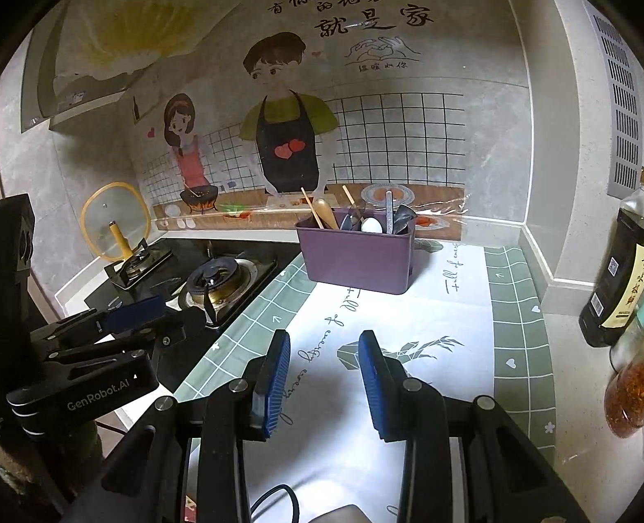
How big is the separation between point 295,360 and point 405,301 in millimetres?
186

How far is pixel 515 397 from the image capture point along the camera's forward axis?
0.628 ft

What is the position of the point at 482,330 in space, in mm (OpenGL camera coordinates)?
(221, -92, -289)

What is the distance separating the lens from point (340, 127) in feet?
1.56

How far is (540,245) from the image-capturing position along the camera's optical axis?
1.057 ft

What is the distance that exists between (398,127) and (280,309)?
404 millimetres

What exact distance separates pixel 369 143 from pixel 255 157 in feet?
0.97

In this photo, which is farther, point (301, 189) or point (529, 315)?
point (301, 189)

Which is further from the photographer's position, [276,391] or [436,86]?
[436,86]

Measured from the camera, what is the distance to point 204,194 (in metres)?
0.75

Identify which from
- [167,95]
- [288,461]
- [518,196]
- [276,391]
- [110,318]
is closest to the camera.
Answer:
[276,391]

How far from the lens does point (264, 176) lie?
62.2 cm

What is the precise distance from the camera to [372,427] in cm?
21.7

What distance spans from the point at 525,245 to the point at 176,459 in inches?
21.72

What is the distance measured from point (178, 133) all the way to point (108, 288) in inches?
21.64

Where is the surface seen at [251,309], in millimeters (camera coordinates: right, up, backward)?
(-114, -76, -390)

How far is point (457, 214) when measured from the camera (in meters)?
0.46

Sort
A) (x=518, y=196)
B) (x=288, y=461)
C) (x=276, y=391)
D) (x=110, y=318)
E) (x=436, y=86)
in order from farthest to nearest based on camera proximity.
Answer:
1. (x=518, y=196)
2. (x=436, y=86)
3. (x=288, y=461)
4. (x=110, y=318)
5. (x=276, y=391)

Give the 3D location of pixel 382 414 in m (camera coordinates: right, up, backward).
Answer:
(0.019, -0.048, -0.068)

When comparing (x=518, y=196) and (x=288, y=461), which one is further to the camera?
(x=518, y=196)

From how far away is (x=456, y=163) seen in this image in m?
0.42

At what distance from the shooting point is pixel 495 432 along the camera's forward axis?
0.05 metres

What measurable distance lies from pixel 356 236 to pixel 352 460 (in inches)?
11.33
